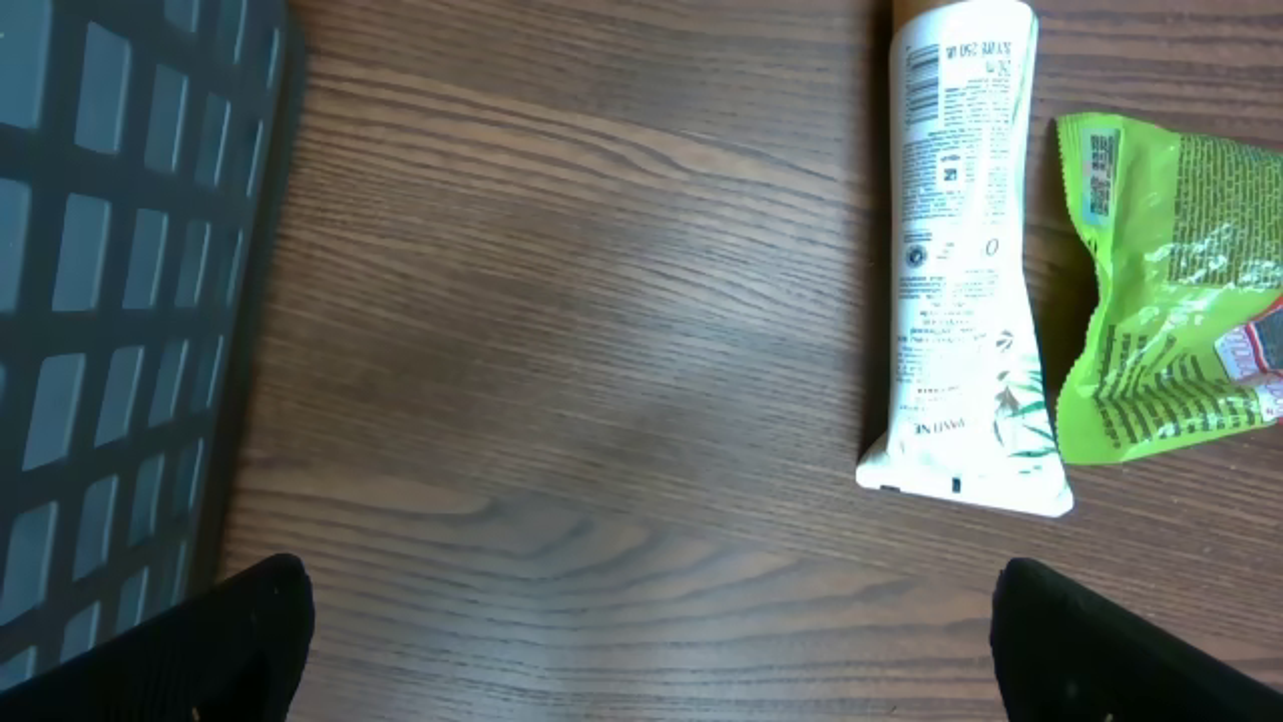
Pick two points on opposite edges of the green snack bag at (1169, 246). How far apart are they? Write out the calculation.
True span ≈ 12.2 cm
Endpoints: (1169, 133), (1169, 448)
Span in the image = 448 - 133 = 315 px
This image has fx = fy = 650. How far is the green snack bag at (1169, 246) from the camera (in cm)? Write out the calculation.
Distance = focal length × true span / span in the image = 650 × 12.2 / 315 = 25.2 cm
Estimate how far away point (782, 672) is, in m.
0.285
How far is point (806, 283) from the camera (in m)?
0.272
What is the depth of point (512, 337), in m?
0.272
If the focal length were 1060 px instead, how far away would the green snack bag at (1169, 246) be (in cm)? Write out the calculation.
Distance = focal length × true span / span in the image = 1060 × 12.2 / 315 = 41.1 cm
